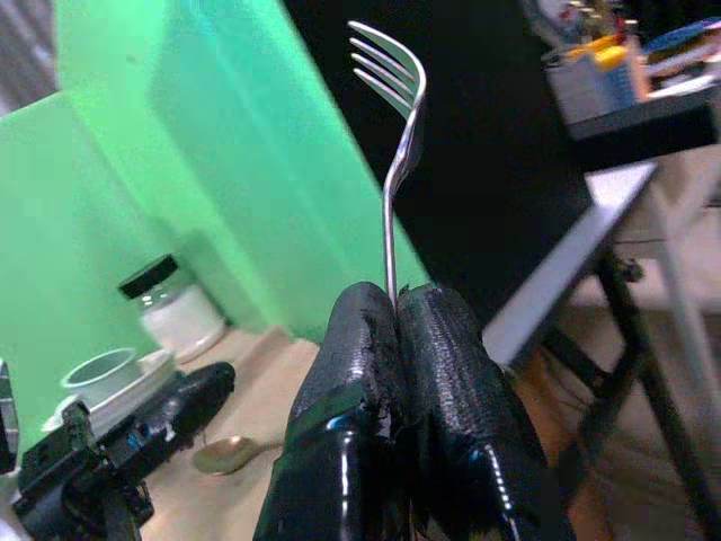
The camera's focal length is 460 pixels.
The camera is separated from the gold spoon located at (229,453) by 434 mm.
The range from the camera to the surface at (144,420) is 258 mm.
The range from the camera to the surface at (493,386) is 64 mm.
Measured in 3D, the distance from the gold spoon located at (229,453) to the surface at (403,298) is 407 mm.
